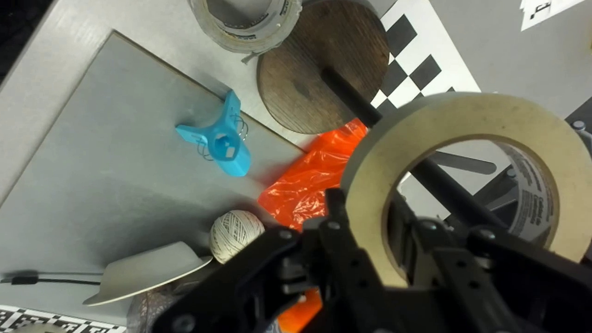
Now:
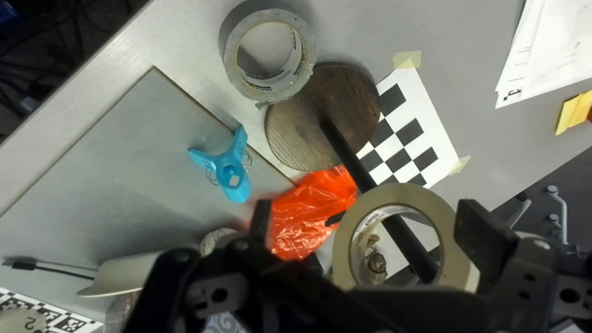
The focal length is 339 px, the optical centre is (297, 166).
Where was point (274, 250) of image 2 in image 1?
[292, 227]
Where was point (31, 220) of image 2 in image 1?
[19, 230]
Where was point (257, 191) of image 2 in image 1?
[261, 164]
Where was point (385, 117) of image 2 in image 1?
[395, 58]
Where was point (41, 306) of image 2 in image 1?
[57, 319]
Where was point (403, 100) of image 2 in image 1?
[414, 34]
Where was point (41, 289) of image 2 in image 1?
[50, 302]
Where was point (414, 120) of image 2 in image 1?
[429, 57]
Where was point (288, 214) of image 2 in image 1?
[301, 185]
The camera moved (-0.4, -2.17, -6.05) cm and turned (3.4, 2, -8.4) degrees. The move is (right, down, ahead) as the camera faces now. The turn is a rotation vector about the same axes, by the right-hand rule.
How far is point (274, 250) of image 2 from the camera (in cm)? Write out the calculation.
Match in image 1: (292, 227)
Lens distortion: small
With the camera's turn undone = (292, 227) rotated by (-3.4, -2, 8.4) degrees = (270, 246)
Parallax in x = 270 - 274 = -4 px, too small to triangulate
Depth by eye ~ 61.0 cm
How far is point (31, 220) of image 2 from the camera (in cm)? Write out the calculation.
Match in image 1: (19, 230)
Lens distortion: small
With the camera's turn undone = (19, 230) rotated by (-3.4, -2, 8.4) degrees = (-12, 209)
Parallax in x = -12 - 31 = -43 px
Pixels from centre = -12 - 297 = -309 px
Depth = (focal length * move right - pixels from centre * move ahead) / parallax = (339 * (-0.4) - (-309) * (-6.05)) / (-43) = (-135.6 - 1869.45) / (-43) = -2005.05 / (-43) = 46.6 cm
